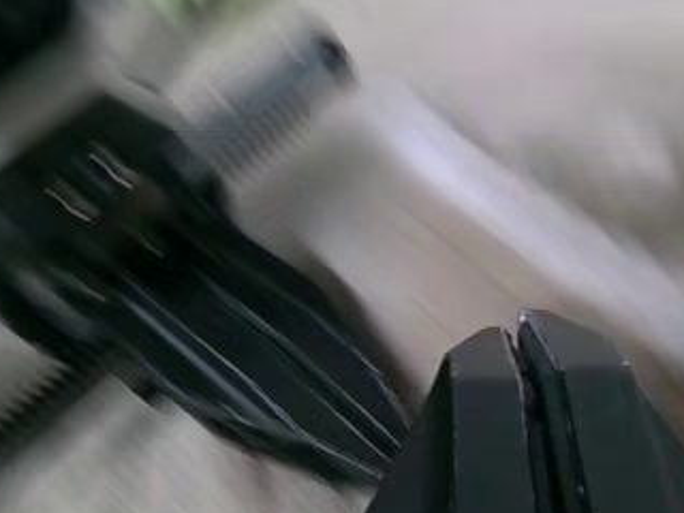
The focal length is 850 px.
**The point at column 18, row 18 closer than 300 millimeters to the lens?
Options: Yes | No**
Yes

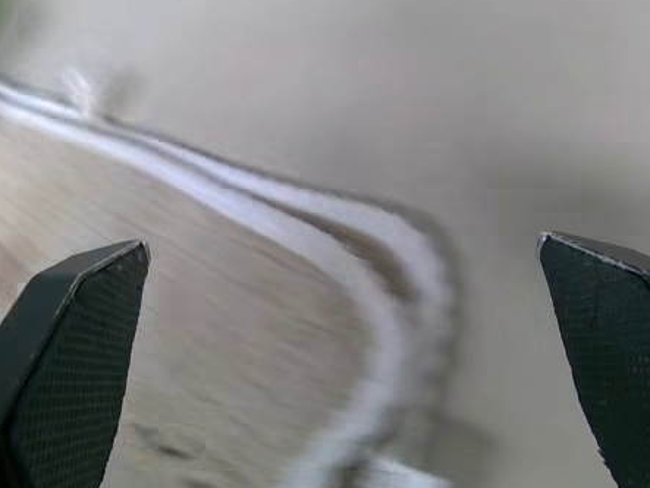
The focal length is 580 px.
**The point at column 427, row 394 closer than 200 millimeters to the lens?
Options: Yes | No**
Yes

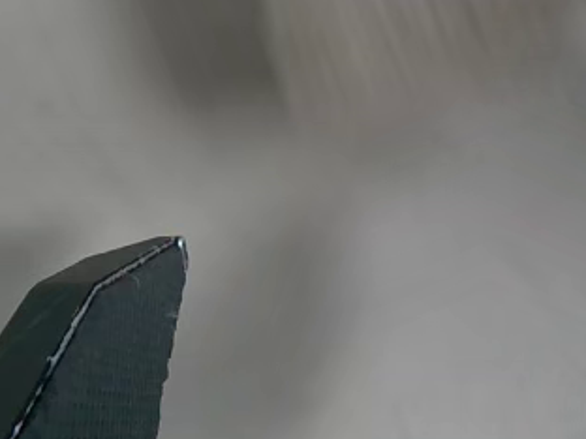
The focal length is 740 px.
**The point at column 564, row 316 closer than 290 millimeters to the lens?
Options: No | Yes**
Yes

